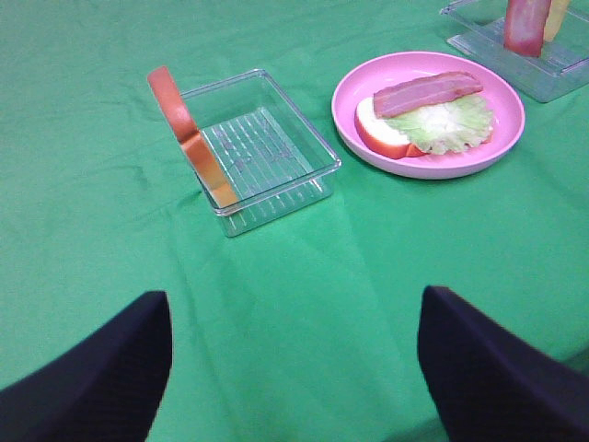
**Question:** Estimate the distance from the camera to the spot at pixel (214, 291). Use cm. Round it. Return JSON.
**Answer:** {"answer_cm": 41}

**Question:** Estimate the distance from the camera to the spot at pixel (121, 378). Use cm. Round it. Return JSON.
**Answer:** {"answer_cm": 9}

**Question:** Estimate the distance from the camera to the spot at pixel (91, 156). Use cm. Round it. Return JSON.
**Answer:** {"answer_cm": 54}

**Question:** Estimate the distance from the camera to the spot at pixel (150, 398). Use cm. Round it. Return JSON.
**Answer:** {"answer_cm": 10}

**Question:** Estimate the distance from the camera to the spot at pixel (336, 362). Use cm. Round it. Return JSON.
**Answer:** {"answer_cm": 36}

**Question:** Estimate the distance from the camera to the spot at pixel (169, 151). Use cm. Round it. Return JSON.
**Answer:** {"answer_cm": 53}

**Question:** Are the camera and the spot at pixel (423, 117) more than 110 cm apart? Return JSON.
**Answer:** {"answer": false}

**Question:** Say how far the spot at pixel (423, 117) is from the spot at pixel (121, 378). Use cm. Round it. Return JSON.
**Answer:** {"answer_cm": 47}

